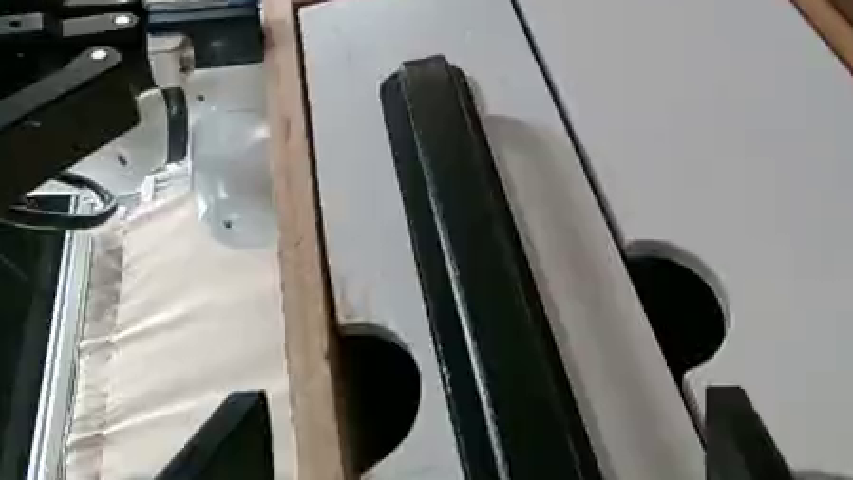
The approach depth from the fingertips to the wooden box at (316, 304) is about 43 millimeters.
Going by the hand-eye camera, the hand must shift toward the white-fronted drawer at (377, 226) up.
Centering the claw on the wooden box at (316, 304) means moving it 51 millimeters left and 4 millimeters up.
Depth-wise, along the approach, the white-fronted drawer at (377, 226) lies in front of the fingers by 61 millimeters.
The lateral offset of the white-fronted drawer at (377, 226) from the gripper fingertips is 37 millimeters left.
